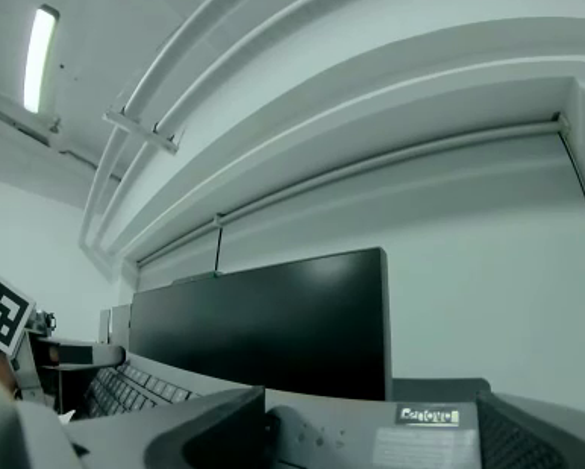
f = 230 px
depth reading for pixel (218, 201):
143.0 cm
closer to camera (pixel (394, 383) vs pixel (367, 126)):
pixel (394, 383)
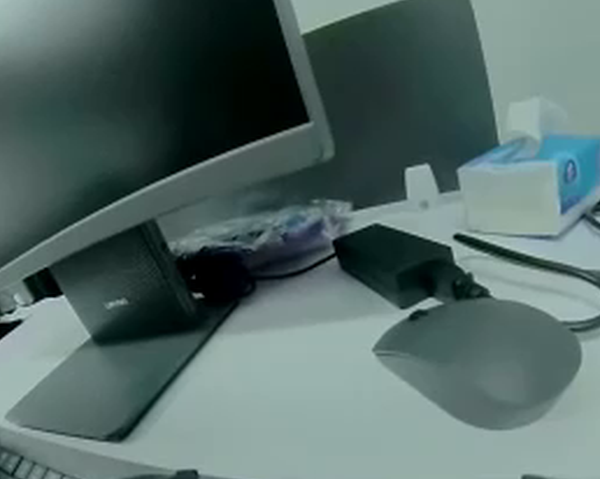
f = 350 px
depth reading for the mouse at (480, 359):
13.0 cm
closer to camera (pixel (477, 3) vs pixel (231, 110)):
pixel (231, 110)
